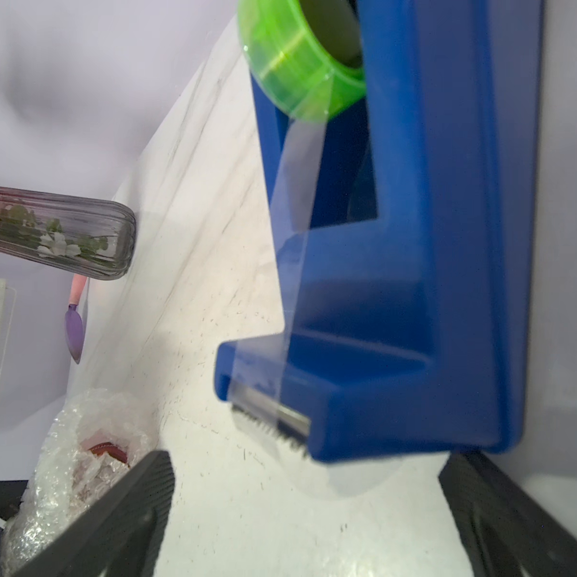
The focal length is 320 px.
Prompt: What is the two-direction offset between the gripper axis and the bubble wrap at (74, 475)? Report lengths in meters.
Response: 0.181 m left, 0.147 m down

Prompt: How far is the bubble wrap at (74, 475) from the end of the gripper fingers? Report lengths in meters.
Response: Approx. 0.253 m

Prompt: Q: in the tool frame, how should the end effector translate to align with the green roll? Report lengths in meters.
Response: 0.002 m left, 0.101 m up

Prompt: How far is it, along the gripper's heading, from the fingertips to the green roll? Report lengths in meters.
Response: Approx. 0.024 m

